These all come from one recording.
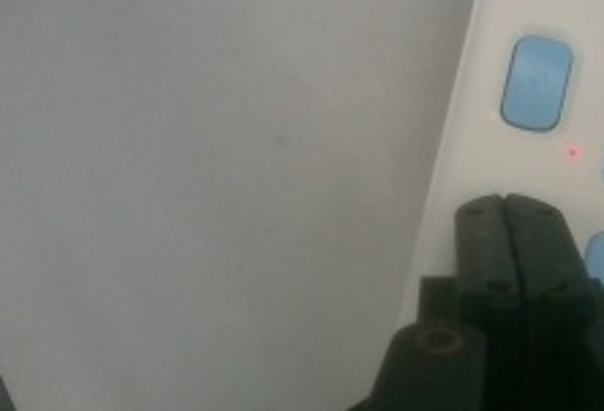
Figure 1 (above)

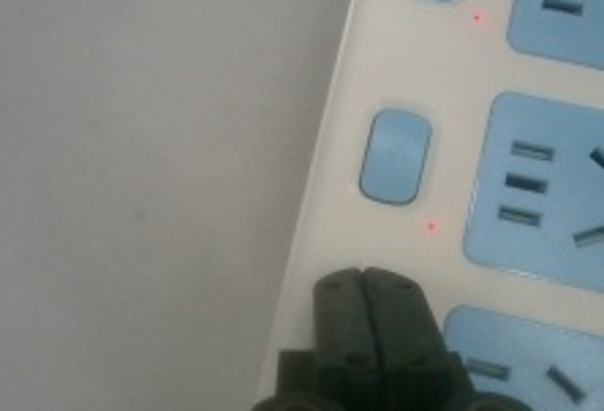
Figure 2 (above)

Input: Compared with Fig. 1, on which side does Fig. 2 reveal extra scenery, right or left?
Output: right
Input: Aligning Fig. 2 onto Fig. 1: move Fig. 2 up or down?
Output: up
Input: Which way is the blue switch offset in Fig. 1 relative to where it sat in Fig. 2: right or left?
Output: right
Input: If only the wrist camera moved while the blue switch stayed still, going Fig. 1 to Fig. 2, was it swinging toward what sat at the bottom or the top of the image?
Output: the top
